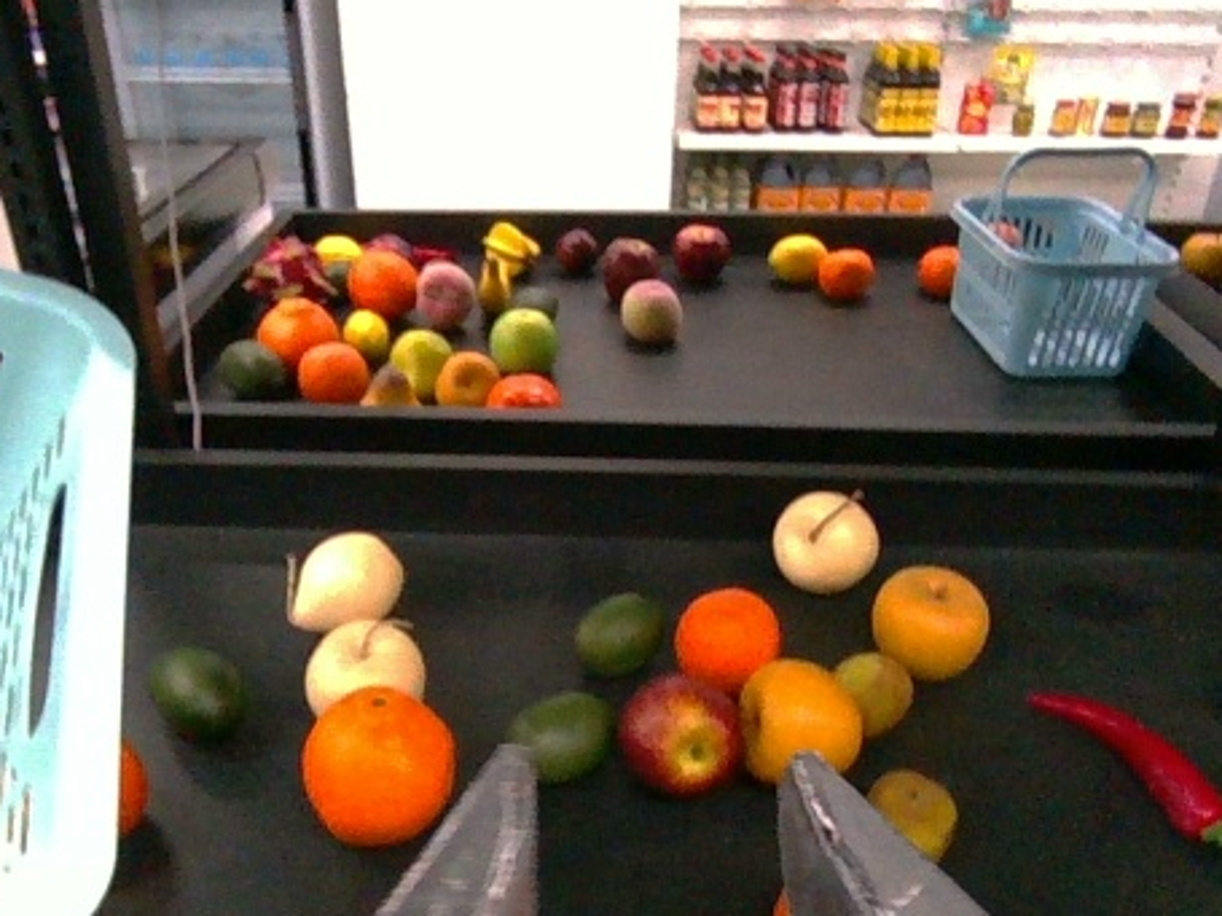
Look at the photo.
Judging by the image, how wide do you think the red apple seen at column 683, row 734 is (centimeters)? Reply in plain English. The red apple seen at column 683, row 734 is approximately 8.0 cm in width.
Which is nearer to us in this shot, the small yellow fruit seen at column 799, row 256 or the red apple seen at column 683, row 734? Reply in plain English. Checking the small yellow fruit seen at column 799, row 256 against the red apple seen at column 683, row 734, the one with less depth is the red apple.
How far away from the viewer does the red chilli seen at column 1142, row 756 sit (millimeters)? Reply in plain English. The red chilli seen at column 1142, row 756 is at a depth of 728 mm.
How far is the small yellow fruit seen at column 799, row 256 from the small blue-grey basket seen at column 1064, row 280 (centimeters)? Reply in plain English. The small yellow fruit seen at column 799, row 256 and the small blue-grey basket seen at column 1064, row 280 are 42.2 cm apart.
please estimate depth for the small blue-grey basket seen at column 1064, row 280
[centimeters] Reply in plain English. Along the camera's viewing axis, the small blue-grey basket seen at column 1064, row 280 is 126.9 cm out.
